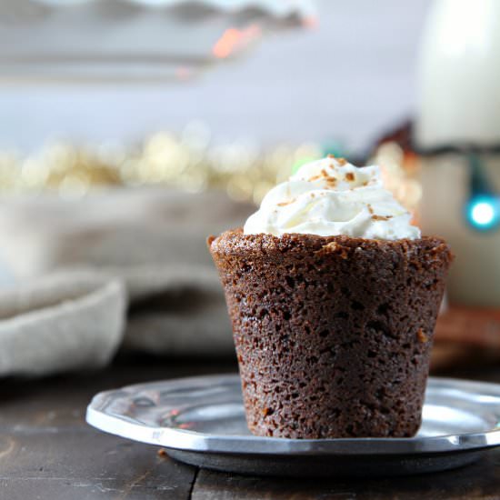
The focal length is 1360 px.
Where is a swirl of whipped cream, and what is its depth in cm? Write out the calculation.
Position in the image: (333, 204)
Edge pixels: (262, 202), (409, 215)
Size in pixels = √((409 − 262)² + (215 − 202)²) = 148 px
Physical size ≈ 3.5 cm
Distance = focal length × physical size / size in pixels = 1360 × 3.5 / 148 = 32.2 cm
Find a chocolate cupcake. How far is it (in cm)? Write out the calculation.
Position in the image: (332, 305)
Edge pixels: (326, 158), (337, 436)
Size in pixels = √((337 − 326)² + (436 − 158)²) = 278 px
Physical size ≈ 6.5 cm
Distance = focal length × physical size / size in pixels = 1360 × 6.5 / 278 = 31.8 cm
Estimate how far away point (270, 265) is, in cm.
31.3
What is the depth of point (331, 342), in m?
0.312
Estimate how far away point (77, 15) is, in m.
0.393
